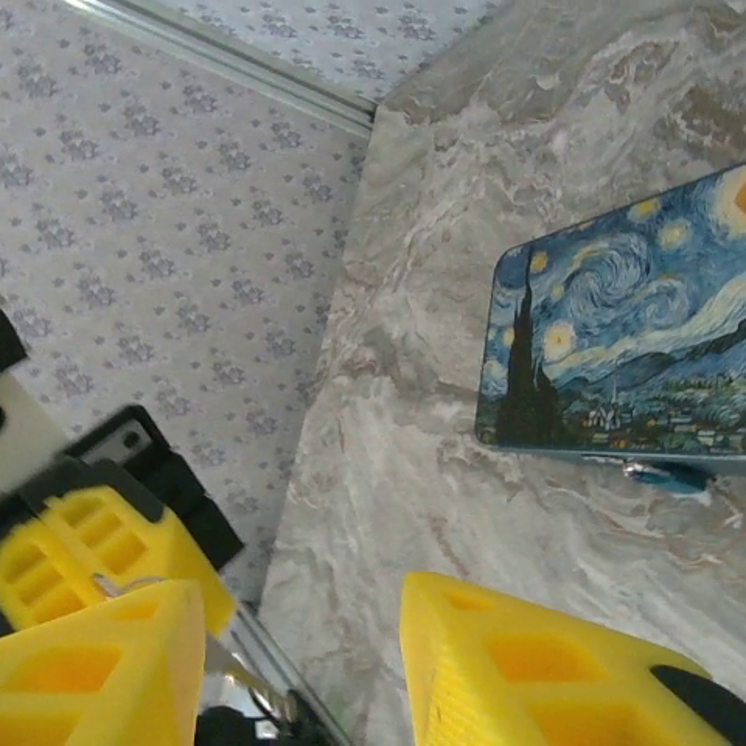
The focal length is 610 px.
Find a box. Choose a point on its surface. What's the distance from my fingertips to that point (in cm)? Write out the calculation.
Where the fingertips would meet: at (303, 602), depth ≈ 9.4 cm
Box: at (636, 327), depth ≈ 28.7 cm
Ahead = object depth - fingertip depth = 28.7 - 9.4 = 19.3 cm
Right of the fingertips ≈ 16.1 cm
Down from the fingertips ≈ -5.7 cm
Distance = sqrt(ahead^2 + right^2 + down^2) = sqrt(19.3^2 + 16.1^2 + (-5.7)^2) = 25.8 cm
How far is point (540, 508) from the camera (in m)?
0.411
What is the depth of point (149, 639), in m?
0.071
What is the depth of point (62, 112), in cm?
73.4
